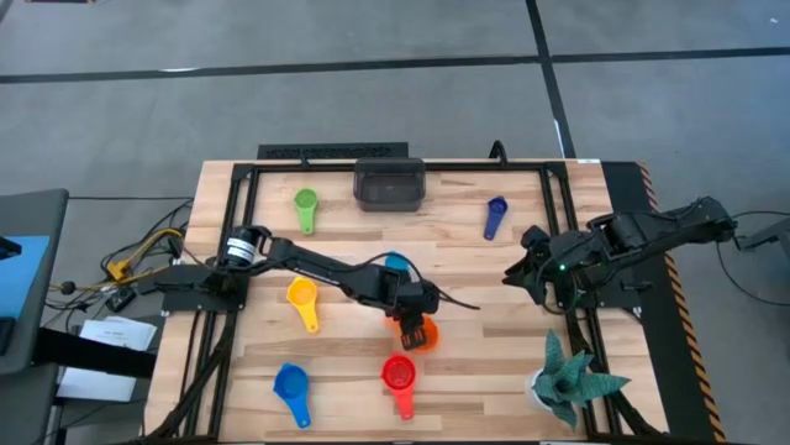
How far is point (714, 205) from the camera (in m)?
0.717
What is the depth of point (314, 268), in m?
0.704
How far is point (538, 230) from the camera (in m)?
0.778
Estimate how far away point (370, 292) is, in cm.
74.1
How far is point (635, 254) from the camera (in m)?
0.680
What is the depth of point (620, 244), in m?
0.683
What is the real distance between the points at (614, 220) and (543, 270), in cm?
15.6
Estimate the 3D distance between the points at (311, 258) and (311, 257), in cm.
0.2
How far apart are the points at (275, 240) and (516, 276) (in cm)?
47.4
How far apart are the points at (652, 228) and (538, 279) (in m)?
0.213
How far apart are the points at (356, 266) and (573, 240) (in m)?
0.389
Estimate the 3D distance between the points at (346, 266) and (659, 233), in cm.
56.2
